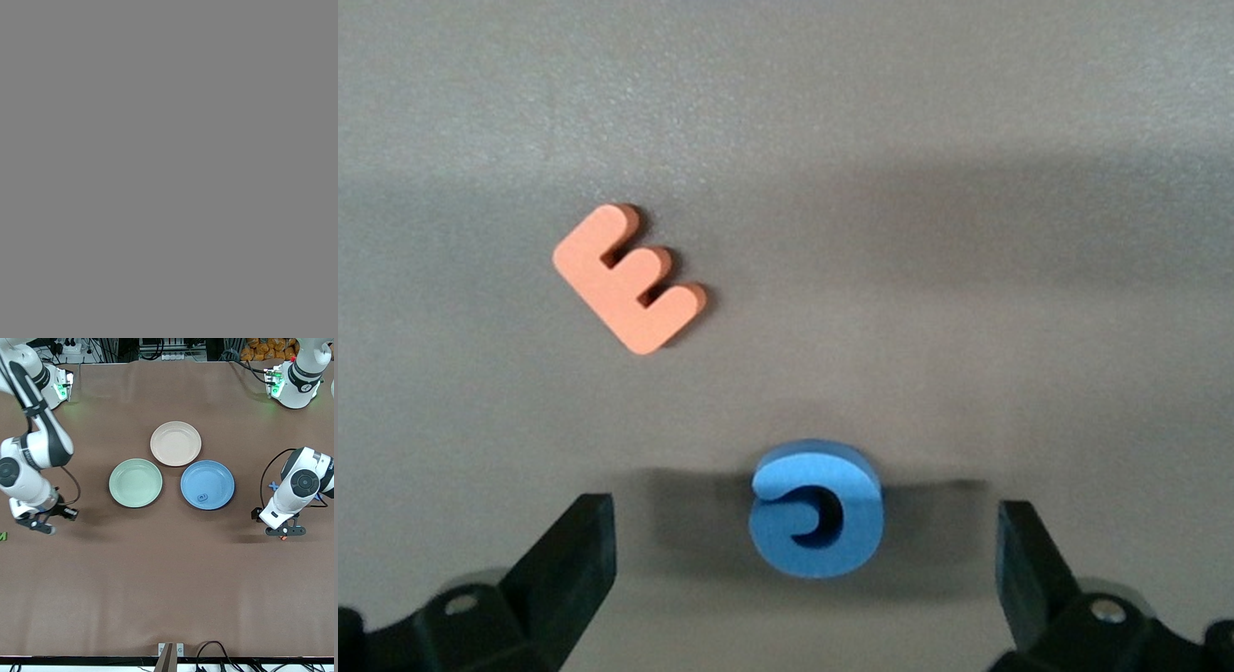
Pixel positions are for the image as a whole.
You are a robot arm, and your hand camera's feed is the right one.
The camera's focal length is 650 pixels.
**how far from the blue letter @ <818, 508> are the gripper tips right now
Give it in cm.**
roughly 1.5 centimetres

